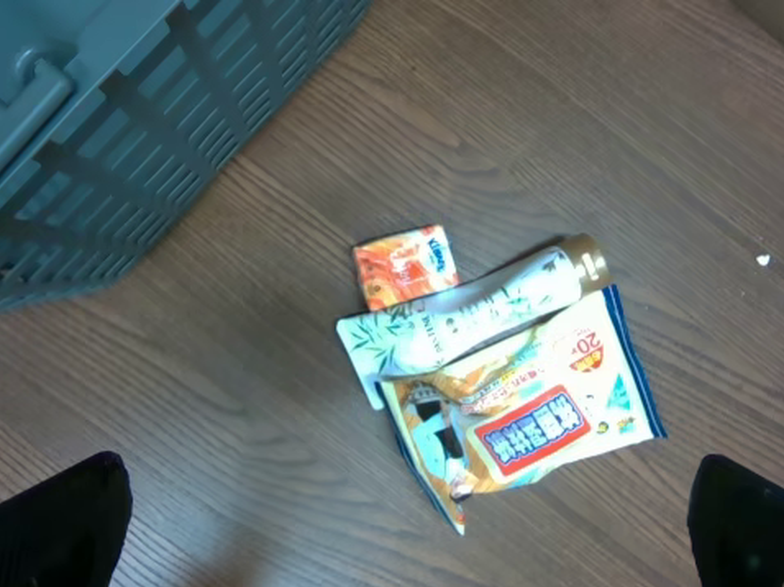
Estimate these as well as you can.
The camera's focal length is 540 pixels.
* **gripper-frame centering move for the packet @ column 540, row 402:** 10.8 cm right; 18.8 cm down
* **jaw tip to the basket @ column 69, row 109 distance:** 18.5 cm
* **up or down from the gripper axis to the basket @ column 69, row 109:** up
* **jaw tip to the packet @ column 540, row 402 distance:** 34.7 cm
